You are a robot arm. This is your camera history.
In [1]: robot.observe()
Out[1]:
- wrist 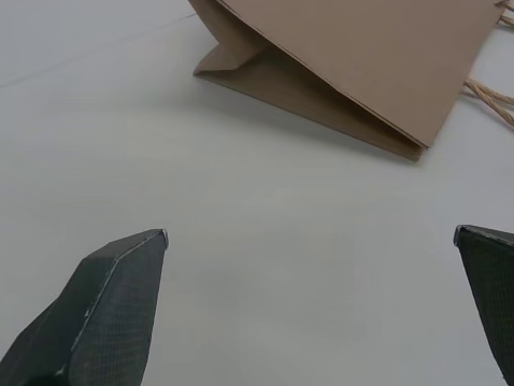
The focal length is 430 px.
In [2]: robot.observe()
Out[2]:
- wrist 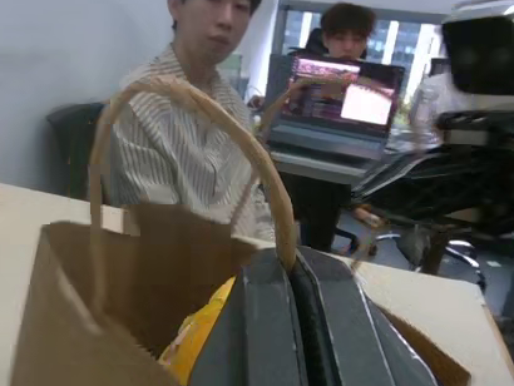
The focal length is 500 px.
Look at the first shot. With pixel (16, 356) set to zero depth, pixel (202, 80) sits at 22 centimetres.
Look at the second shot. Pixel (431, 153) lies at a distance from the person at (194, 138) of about 73 centimetres.
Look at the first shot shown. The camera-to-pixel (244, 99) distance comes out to 26 centimetres.
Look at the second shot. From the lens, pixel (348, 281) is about 8 centimetres away.
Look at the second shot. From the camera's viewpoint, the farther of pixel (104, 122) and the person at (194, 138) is the person at (194, 138).
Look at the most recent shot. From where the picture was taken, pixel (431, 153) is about 25 centimetres away.
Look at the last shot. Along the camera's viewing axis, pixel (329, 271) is 8 centimetres out.
